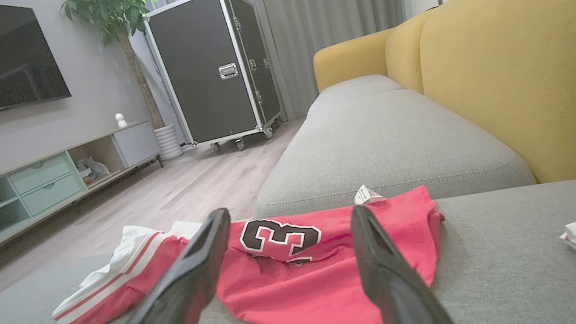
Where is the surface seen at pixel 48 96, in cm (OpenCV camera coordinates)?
(-187.8, -51.8, 234.9)

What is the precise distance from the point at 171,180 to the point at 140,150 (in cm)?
59.6

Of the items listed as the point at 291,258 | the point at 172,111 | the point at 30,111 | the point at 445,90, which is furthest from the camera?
the point at 172,111

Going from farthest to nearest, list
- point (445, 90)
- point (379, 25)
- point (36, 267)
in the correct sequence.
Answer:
1. point (379, 25)
2. point (36, 267)
3. point (445, 90)

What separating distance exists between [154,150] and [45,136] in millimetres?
878

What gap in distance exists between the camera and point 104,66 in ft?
10.09

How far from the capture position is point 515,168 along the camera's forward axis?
1.751 feet

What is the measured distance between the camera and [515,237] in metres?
0.28

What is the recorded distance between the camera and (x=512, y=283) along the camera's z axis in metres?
0.23

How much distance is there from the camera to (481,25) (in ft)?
2.46

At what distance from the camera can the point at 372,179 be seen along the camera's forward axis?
589 mm

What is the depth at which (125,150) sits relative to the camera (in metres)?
2.64

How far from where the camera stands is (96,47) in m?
3.03

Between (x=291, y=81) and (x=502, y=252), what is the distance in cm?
355.2

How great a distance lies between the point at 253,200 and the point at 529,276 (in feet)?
4.58

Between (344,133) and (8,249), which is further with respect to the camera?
(8,249)

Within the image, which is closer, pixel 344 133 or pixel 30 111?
pixel 344 133

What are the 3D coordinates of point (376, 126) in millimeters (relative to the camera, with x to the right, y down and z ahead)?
(257, -101, 879)

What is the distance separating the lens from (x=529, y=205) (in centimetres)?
33.5

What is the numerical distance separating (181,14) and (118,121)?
118.9 cm

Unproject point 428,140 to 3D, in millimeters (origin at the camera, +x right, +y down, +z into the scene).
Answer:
(312, -47, 669)

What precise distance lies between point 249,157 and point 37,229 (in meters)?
1.70

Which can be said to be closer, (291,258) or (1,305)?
(291,258)
